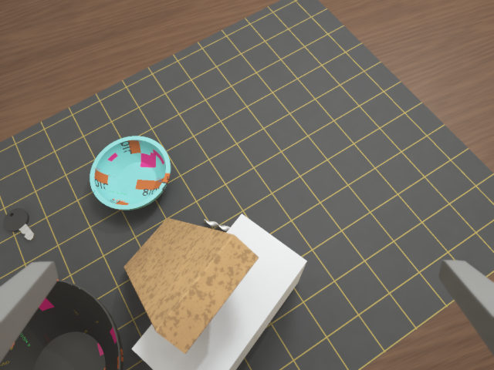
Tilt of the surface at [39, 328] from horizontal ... 52°
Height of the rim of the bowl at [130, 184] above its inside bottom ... 21 mm
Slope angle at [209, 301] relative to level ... 33°
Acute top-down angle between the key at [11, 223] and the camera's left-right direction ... 44°
